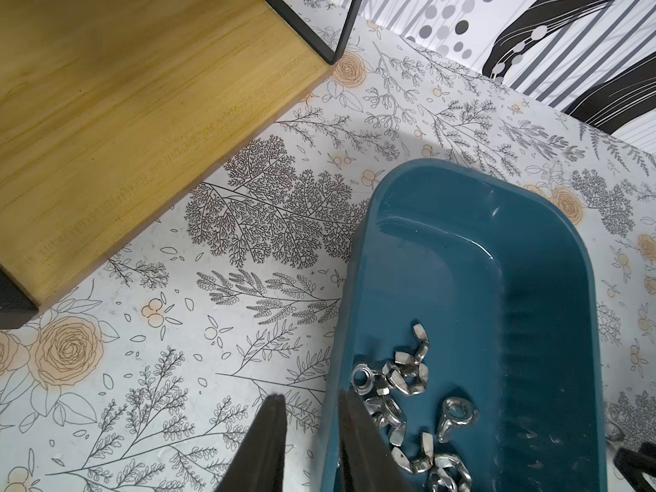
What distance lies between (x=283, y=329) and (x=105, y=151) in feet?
0.557

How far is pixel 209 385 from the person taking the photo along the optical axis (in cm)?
17.6

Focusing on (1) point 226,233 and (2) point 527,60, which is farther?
(2) point 527,60

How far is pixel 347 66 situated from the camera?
0.864ft

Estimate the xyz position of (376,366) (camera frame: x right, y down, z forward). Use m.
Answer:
(0.035, 0.083, 0.207)

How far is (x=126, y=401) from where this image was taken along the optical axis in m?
0.161

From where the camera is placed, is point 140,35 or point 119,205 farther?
point 140,35

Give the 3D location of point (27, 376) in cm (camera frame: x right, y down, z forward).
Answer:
(-17.8, 7.2, 14.9)

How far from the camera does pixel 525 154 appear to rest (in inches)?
11.87

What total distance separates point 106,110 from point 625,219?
1.614ft

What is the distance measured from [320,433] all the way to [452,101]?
0.993 ft

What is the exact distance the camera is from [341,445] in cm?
8.5

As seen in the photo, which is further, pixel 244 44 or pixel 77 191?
pixel 244 44

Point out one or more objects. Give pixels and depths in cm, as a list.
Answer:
- wooden shelf (101, 127): 17.9 cm

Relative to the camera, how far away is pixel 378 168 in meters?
0.249

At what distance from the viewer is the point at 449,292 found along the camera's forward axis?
23.8 cm

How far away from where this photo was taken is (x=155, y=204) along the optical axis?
0.590 feet

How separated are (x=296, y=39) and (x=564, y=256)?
265mm
